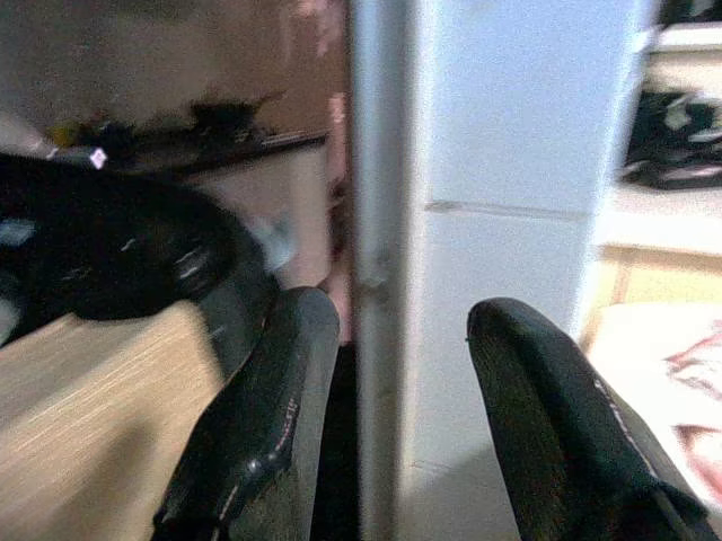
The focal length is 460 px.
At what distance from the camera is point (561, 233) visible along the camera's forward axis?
31.3 cm

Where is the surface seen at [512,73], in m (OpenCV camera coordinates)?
(0.090, -0.120, 0.280)

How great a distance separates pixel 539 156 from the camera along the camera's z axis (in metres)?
0.30

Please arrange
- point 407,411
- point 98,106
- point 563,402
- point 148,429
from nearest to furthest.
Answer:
point 563,402, point 148,429, point 407,411, point 98,106

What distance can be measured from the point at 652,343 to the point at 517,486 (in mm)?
407

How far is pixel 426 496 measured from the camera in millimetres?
450

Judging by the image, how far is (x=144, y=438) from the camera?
15.8 cm

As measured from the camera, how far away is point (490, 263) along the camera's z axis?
338 millimetres

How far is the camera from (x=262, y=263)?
27.8 centimetres

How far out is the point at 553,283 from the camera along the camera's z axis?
1.085 ft

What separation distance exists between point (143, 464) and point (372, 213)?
230mm

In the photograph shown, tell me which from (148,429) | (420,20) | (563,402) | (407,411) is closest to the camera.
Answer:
(563,402)

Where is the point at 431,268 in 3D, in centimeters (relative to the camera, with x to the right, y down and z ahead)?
(5.0, -0.1, 35.1)

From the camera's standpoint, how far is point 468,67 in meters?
0.28

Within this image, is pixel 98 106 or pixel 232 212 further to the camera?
pixel 98 106

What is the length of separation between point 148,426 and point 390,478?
0.34 metres

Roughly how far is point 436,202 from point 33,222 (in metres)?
0.27

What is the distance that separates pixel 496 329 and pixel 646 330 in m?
0.40

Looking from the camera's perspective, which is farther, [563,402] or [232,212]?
[232,212]

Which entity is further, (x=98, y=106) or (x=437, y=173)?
(x=98, y=106)

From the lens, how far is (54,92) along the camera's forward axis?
862 millimetres

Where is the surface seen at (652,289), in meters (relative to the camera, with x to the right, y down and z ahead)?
(0.326, 0.021, 0.520)
